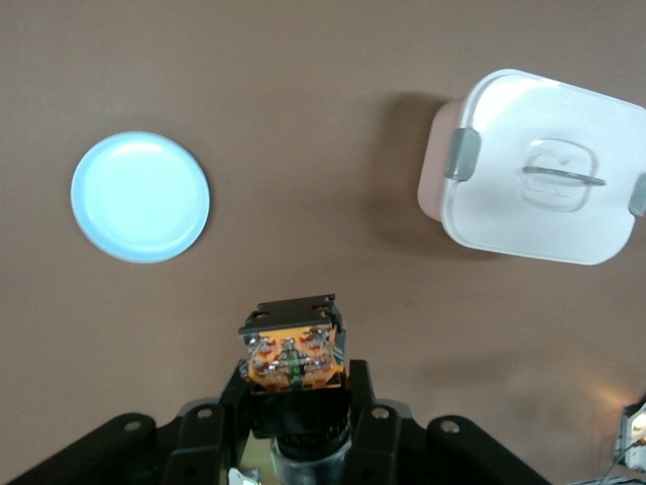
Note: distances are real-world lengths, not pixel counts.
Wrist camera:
Determine the distance from pixel [363, 221] to pixel [49, 51]. Roughly is fine. Answer: 0.50 metres
Looking at this photo, would you say pixel [43, 61] is nearer to the camera than pixel [496, 351]? True or false? Answer: True
Measure the straight-line distance from pixel [496, 351] to pixel [581, 285]. Roughly is fine. Answer: 0.23 metres
How far away from the viewer does pixel [363, 221] sit? Roughly is fine. Answer: 0.66 metres
Where along the depth axis is pixel [581, 285], counting from the camera? Roughly is fine. Answer: 0.80 metres
